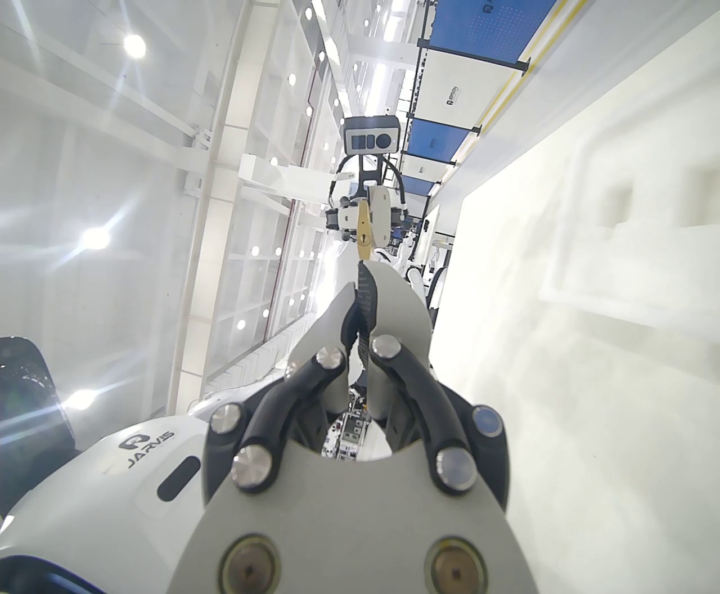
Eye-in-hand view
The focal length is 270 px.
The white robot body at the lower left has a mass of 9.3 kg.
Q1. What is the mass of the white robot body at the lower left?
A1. 9.3 kg

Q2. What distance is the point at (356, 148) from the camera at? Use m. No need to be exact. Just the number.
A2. 0.3

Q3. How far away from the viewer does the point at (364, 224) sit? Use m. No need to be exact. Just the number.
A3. 0.2

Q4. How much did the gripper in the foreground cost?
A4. The photo can't show what the gripper cost.

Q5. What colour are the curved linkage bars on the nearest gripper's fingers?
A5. The linkage bars are black.

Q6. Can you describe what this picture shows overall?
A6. A robotic gripper with its two jaws nearly closed fills the lower middle of the view, with another robot arm or gripper carrying a camera-like device beyond it. Around them is a bright white indoor space with many ceiling lights, a large white surface on the right and a row of panels along the top.

